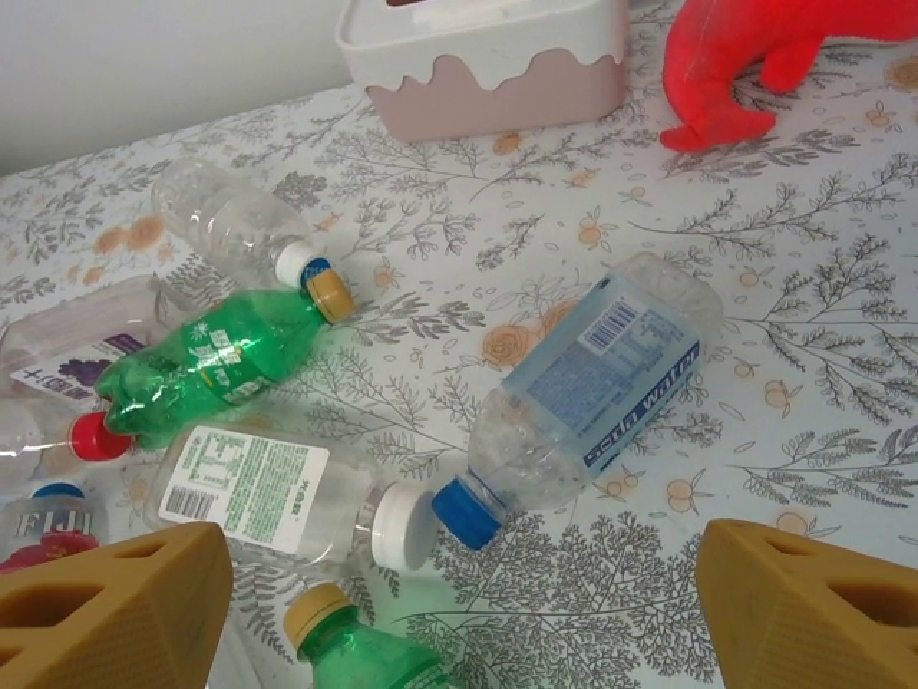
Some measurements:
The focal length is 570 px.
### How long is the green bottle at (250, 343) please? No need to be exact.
around 16 cm

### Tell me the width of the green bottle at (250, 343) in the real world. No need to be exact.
around 6 cm

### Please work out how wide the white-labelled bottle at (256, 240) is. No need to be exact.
around 6 cm

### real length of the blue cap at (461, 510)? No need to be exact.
around 3 cm

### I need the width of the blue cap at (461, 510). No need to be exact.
around 2 cm

